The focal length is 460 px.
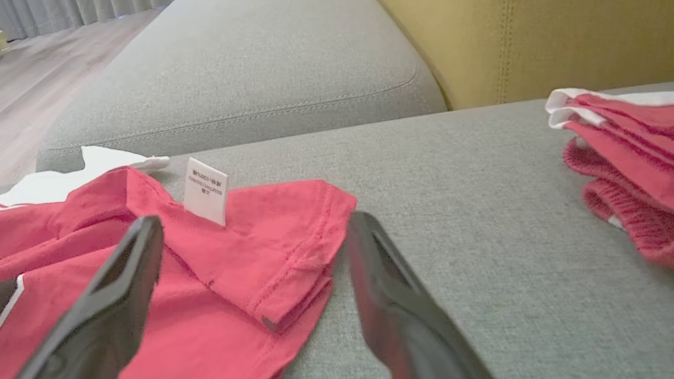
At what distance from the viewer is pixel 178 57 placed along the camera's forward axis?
0.670 meters

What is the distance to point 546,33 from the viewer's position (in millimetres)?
479

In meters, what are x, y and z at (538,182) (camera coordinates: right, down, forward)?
(0.111, -0.004, 0.280)

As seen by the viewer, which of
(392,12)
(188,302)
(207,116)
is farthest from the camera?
(392,12)

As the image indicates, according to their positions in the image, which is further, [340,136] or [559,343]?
[340,136]

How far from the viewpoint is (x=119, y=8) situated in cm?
338.6

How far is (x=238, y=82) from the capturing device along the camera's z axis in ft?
1.903

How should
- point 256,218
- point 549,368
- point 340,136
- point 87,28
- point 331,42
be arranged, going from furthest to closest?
point 87,28
point 331,42
point 340,136
point 256,218
point 549,368

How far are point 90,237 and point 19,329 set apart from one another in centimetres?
6.3

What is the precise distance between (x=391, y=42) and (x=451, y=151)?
0.377 m

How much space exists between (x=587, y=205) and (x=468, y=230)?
2.44 inches

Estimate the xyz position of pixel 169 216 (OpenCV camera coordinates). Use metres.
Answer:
(-0.092, 0.015, 0.240)

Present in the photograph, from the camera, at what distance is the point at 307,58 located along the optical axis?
60.3 cm

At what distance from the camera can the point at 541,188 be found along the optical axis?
0.275m

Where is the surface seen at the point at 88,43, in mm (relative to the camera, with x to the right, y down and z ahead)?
(-1615, -963, 2730)

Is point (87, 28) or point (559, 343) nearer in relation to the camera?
point (559, 343)

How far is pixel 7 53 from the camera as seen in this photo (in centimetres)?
301.6

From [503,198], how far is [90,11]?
3980mm

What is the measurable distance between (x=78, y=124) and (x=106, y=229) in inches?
16.04

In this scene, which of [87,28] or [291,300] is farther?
[87,28]

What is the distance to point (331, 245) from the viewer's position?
22.9cm

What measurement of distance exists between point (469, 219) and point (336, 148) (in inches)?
5.13

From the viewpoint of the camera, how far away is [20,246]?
251mm
